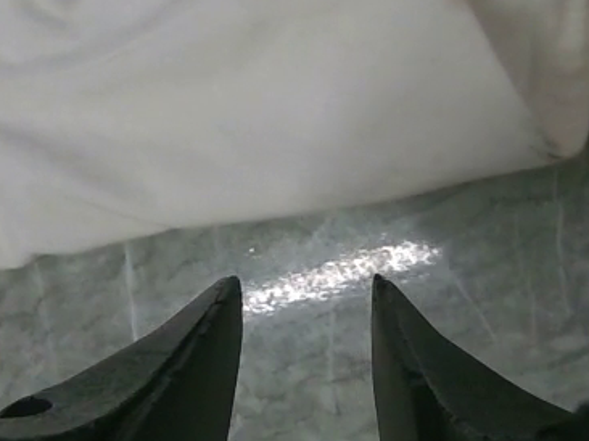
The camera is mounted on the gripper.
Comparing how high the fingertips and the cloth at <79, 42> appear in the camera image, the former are lower.
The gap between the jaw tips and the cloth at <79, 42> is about 117 millimeters.
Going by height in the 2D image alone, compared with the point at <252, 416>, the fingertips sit higher.
